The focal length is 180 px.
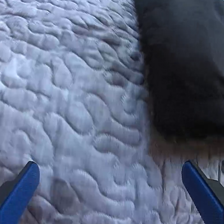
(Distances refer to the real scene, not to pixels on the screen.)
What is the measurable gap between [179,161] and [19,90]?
15.6 centimetres

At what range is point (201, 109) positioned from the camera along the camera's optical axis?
11.6 centimetres

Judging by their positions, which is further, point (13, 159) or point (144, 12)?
point (144, 12)

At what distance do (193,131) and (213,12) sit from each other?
0.143 m

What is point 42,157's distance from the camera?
114 mm

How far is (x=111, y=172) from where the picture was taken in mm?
130

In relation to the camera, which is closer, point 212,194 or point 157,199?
point 212,194

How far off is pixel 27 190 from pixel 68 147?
0.044 metres

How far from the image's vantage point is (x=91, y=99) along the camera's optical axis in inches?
5.68

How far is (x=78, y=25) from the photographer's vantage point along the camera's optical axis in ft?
0.541

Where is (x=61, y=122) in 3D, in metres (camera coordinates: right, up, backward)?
(-0.037, -0.008, -0.128)

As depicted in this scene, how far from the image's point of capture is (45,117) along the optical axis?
0.124 meters

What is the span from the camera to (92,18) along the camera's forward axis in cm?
17.6

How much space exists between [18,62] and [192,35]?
0.484 feet

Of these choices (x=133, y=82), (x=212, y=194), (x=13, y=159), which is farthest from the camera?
(x=133, y=82)

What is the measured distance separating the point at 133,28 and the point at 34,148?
0.171 m

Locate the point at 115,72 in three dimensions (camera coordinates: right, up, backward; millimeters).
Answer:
(3, 36, -163)

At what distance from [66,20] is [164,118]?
0.135 metres

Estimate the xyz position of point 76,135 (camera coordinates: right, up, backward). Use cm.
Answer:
(-2.6, -1.8, -12.9)

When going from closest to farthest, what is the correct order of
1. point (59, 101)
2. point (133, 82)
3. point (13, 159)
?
point (13, 159) → point (59, 101) → point (133, 82)

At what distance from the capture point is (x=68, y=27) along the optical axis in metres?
0.160

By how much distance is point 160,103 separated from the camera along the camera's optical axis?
0.140 m
